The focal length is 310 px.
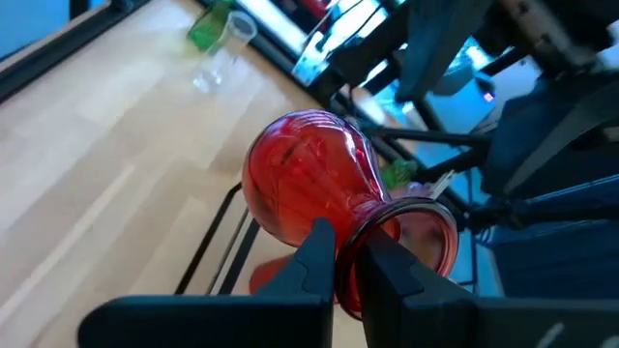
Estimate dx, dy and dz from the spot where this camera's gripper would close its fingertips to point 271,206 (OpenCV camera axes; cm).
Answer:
(-2.8, -0.6, 2.7)

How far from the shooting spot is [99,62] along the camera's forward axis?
463 millimetres

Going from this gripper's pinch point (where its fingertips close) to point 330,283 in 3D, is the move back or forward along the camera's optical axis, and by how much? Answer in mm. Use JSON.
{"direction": "back", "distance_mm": 46}

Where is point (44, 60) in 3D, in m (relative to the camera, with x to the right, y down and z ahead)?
(-0.355, -0.156, 0.412)

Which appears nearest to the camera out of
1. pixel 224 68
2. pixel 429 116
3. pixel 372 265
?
pixel 372 265

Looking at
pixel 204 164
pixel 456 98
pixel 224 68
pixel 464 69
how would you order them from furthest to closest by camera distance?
pixel 464 69, pixel 456 98, pixel 224 68, pixel 204 164

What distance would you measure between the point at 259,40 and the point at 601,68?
2.106 feet

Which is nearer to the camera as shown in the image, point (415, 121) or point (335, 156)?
point (335, 156)

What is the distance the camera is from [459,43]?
0.393 ft

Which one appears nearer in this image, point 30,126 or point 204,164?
point 30,126

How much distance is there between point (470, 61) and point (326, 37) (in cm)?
78.7

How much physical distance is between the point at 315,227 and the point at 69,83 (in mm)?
493

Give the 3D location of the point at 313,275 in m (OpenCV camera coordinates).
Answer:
(0.000, 0.021, 0.066)

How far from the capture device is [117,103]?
0.46 metres

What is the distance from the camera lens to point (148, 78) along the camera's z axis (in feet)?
1.65

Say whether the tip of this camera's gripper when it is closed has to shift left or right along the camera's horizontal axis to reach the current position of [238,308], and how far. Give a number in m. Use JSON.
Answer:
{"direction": "left", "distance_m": 0.018}

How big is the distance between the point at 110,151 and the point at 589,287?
112.30 inches

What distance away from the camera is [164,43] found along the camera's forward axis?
1.788 ft

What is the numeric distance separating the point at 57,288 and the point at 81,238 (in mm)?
58

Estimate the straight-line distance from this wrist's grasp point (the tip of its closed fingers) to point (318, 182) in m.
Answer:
0.03

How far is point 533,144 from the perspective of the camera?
137mm

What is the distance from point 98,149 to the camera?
0.42 metres

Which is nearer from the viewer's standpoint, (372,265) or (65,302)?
(372,265)

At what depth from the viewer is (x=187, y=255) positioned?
436 mm

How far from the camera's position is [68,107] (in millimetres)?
415

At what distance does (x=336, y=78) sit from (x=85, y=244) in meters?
0.55

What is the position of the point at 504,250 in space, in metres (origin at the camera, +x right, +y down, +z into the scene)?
(1.603, 0.613, 2.590)
